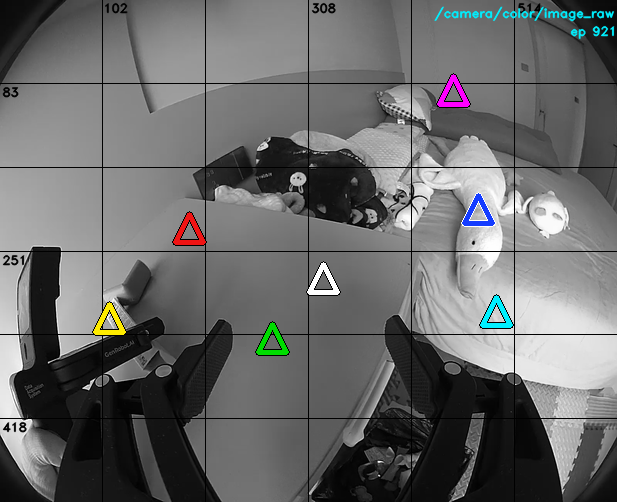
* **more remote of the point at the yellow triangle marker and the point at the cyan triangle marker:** the point at the cyan triangle marker
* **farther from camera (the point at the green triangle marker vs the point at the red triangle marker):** the point at the red triangle marker
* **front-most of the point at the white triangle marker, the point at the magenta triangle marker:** the point at the white triangle marker
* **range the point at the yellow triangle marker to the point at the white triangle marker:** 26.1 centimeters
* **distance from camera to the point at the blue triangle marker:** 56.7 centimeters
